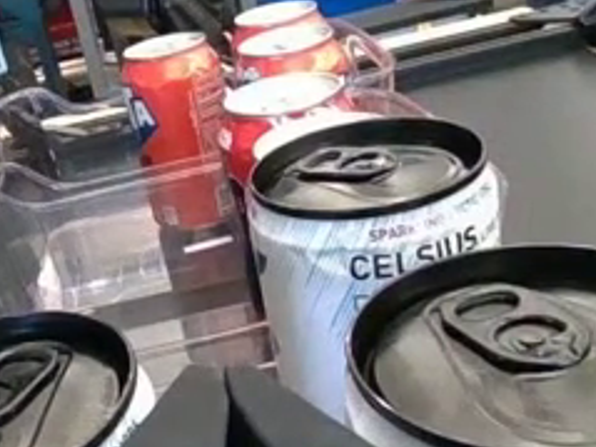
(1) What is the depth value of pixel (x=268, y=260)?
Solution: Estimated at 188 millimetres.
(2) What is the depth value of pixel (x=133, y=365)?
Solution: Estimated at 135 millimetres.
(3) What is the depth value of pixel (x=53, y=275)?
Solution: Estimated at 480 millimetres.
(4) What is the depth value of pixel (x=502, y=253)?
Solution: Estimated at 147 millimetres.
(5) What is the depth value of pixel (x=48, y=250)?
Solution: Estimated at 472 millimetres.
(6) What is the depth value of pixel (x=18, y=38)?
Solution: Estimated at 3175 millimetres.
